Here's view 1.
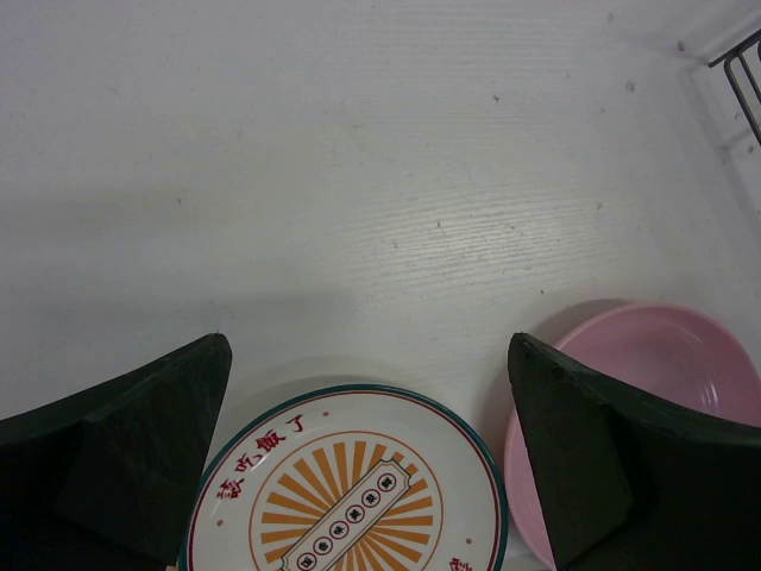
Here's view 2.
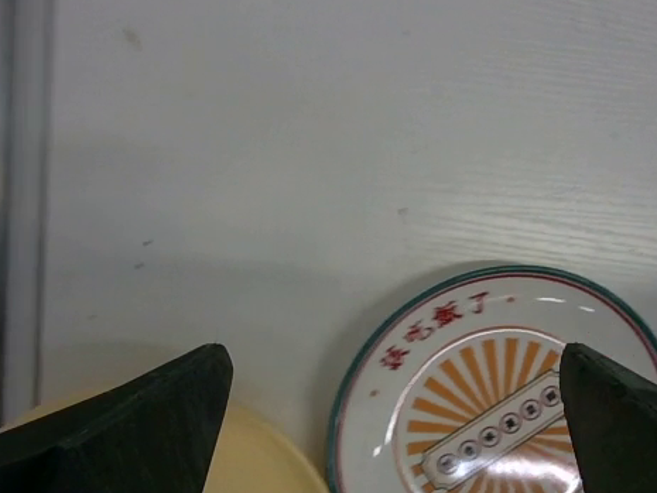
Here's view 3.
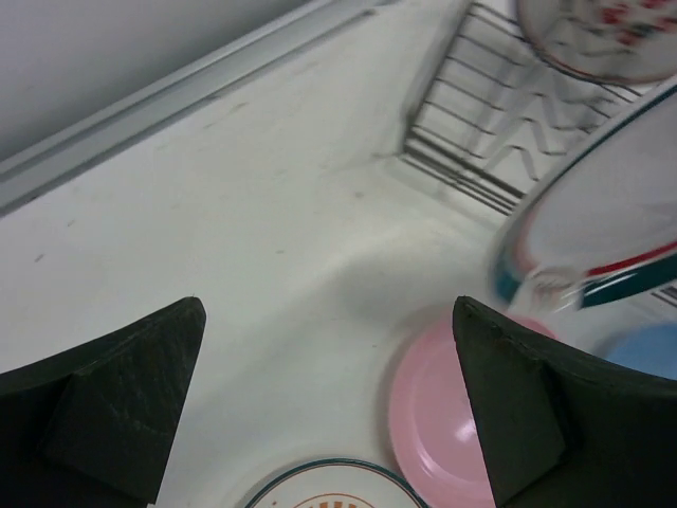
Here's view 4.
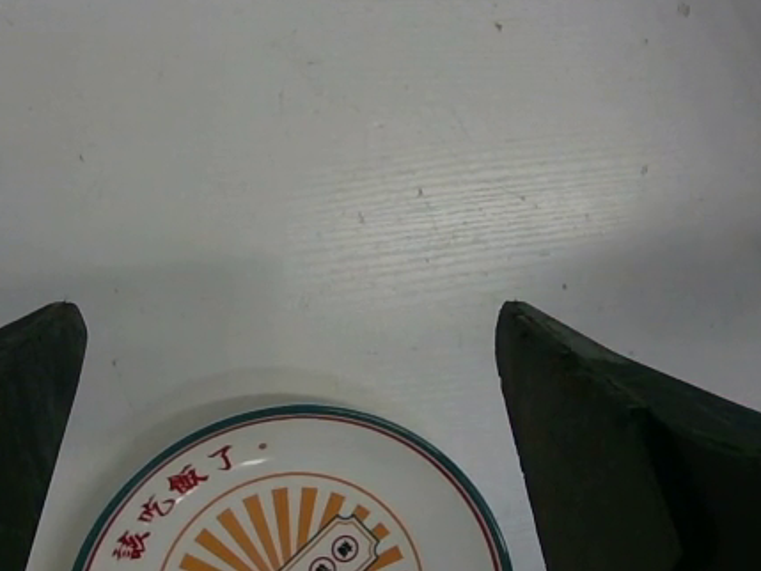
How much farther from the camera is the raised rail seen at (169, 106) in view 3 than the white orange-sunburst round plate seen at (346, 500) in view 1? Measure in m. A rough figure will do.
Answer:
0.12
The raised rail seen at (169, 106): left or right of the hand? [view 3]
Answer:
left
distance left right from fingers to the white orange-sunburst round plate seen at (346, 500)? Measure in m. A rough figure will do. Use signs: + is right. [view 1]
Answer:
-0.02
